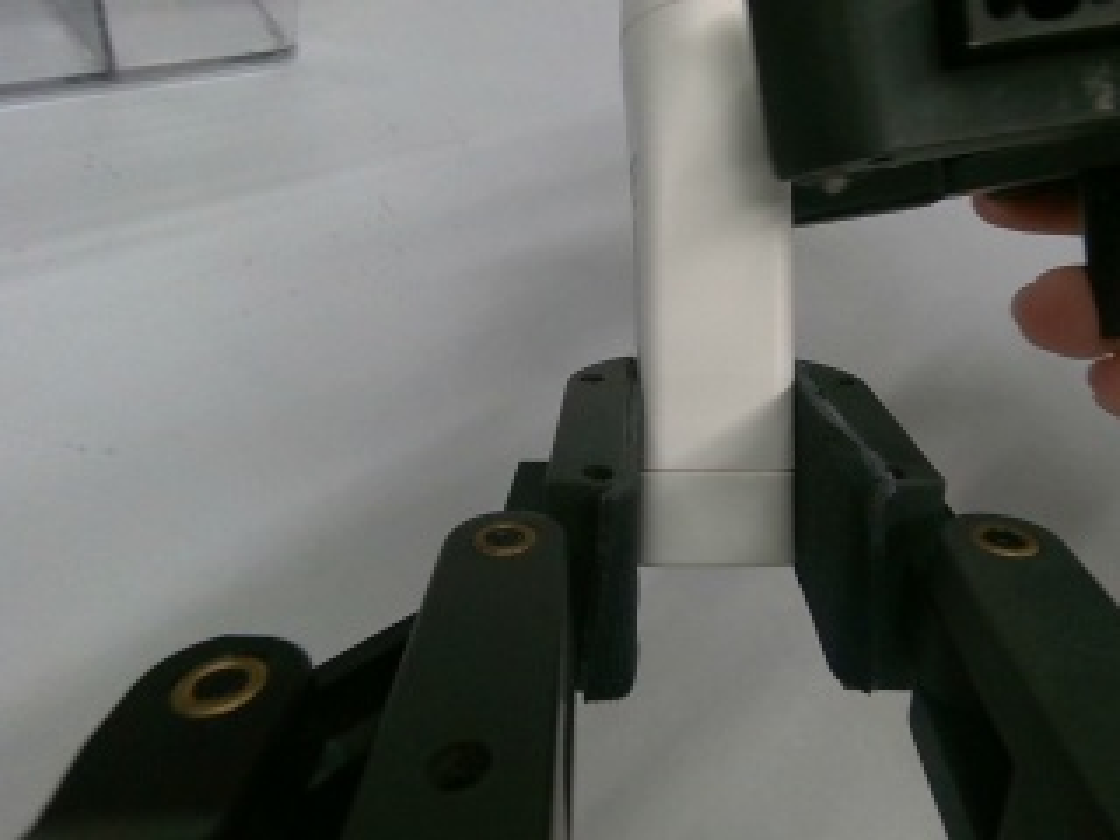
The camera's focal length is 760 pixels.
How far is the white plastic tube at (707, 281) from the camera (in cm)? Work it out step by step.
Actual span ≈ 1.7 cm
Edges: (642, 284), (789, 278)
Apparent span = √((789 - 642)² + (284 - 278)²) = 147 px
Depth = focal length × actual span / apparent span = 760 × 1.7 / 147 = 8.8 cm
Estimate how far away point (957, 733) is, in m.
0.067
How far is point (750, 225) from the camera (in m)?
0.087
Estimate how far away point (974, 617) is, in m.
0.061
